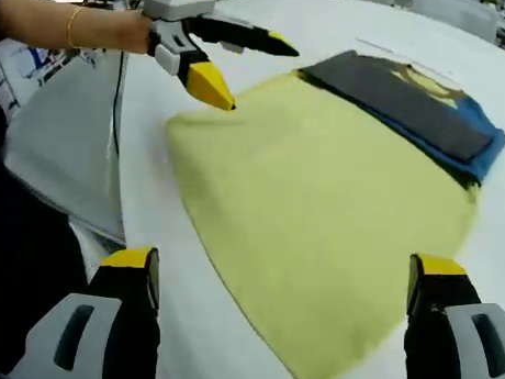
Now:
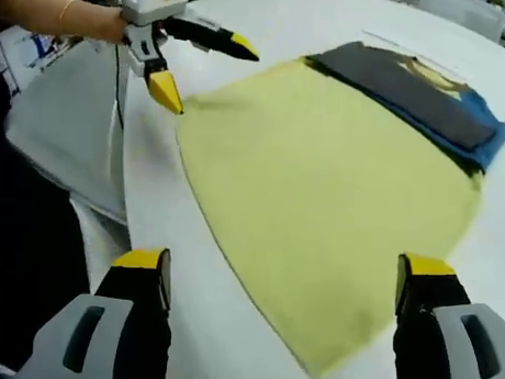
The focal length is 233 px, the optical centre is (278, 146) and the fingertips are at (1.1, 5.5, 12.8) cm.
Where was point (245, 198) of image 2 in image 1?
[237, 214]
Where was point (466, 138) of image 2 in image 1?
[461, 149]
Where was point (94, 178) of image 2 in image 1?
[93, 196]
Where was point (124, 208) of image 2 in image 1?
[122, 227]
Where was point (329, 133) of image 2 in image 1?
[322, 149]
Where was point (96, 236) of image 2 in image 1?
[97, 258]
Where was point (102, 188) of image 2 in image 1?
[101, 207]
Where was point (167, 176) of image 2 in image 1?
[162, 192]
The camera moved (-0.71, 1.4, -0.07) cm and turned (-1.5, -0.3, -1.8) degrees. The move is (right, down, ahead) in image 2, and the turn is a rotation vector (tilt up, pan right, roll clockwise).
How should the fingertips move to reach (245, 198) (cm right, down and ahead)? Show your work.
Same point in image 1: (237, 214)
Lens distortion: too large to triangulate
Depth ~ 20.2 cm
Right of the camera ~ -3.0 cm
Down from the camera ~ 4.6 cm
Offset = (right, down, depth) - fingertips = (-3.0, 4.6, 20.2) - (1.1, 5.5, 12.8) = (-4.1, -0.9, 7.4) cm
Between the fingers? no
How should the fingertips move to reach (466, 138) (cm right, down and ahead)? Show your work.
Same point in image 1: (461, 149)
Lens distortion: too large to triangulate
Depth ~ 21.3 cm
Right of the camera ~ 22.5 cm
Down from the camera ~ -0.9 cm
Offset = (right, down, depth) - fingertips = (22.5, -0.9, 21.3) - (1.1, 5.5, 12.8) = (21.4, -6.4, 8.5) cm
Between the fingers? no
